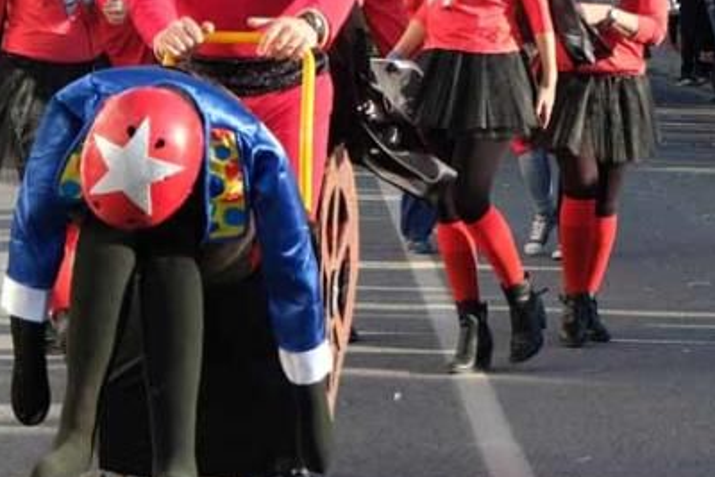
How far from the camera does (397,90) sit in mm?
8324

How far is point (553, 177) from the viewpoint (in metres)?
14.4

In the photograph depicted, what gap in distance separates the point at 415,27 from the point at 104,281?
14.9 ft

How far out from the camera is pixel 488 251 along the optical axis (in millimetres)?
10131

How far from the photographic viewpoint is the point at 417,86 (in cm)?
1034

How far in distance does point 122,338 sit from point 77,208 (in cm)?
44

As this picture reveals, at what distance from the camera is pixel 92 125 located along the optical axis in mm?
6146

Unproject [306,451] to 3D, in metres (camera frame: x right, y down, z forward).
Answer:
(-0.12, 0.49, 6.48)

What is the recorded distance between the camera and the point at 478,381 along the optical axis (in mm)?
9814

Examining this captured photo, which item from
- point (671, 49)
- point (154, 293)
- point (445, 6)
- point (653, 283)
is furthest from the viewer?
point (671, 49)

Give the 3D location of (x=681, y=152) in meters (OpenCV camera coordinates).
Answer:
(2.47, -0.65, 21.06)

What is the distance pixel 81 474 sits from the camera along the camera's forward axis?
6.49 m

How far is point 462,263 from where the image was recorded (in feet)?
33.0

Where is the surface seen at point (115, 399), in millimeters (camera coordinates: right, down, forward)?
(-574, 381, 6598)

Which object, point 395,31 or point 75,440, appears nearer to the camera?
point 75,440

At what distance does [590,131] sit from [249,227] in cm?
467

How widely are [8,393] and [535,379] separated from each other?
1854 millimetres

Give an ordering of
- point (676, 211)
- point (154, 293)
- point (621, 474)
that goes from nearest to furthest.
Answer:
point (154, 293)
point (621, 474)
point (676, 211)

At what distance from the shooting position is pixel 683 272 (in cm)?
1318

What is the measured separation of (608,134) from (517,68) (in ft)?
2.38

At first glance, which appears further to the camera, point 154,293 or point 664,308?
point 664,308

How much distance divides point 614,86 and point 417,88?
1082 millimetres

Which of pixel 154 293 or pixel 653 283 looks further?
pixel 653 283
